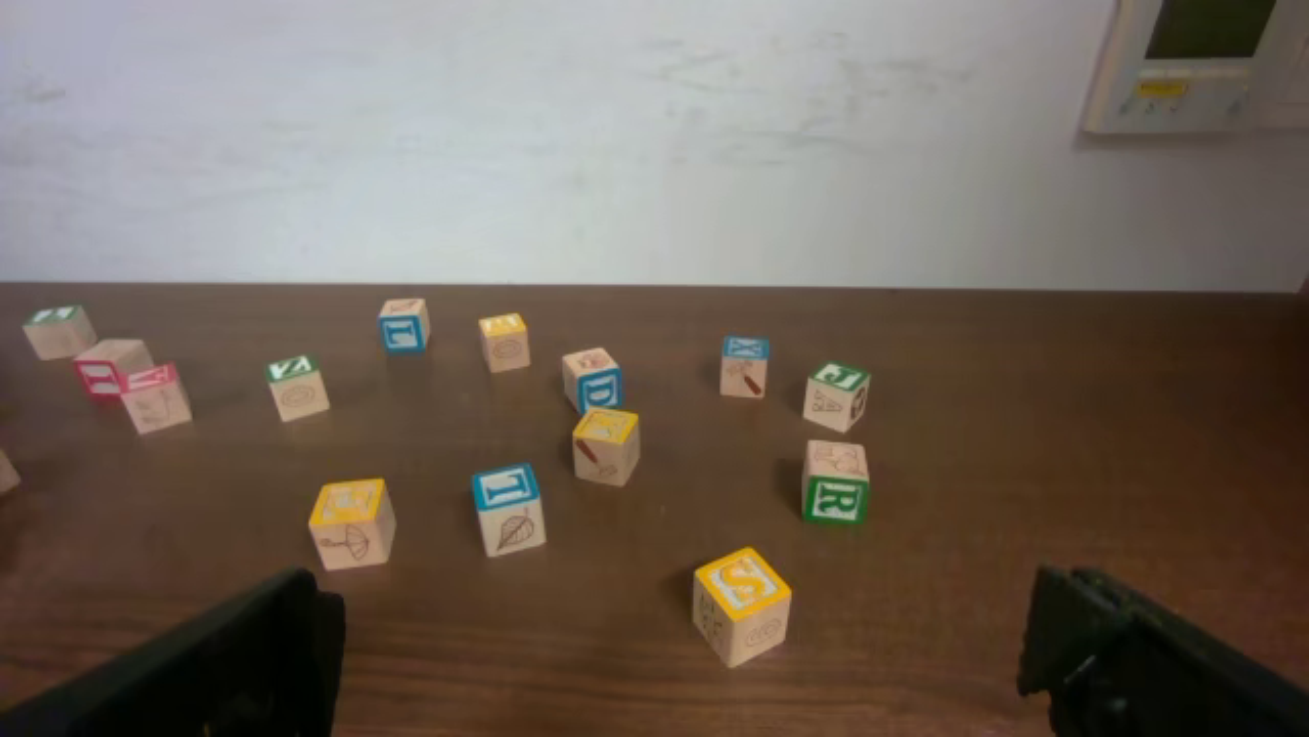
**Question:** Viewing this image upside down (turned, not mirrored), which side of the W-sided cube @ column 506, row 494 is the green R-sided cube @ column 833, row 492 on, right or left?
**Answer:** left

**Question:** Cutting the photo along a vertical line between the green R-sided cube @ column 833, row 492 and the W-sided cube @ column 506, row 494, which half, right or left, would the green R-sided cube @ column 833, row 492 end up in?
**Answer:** right

